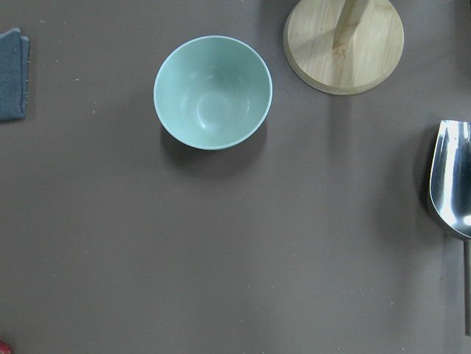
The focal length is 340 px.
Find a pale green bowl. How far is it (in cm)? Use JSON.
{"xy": [213, 88], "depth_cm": 43.1}
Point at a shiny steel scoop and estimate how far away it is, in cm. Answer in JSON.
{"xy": [450, 175], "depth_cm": 38.0}
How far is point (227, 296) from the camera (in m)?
0.401
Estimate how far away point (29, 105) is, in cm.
45.8
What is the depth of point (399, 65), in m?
0.431
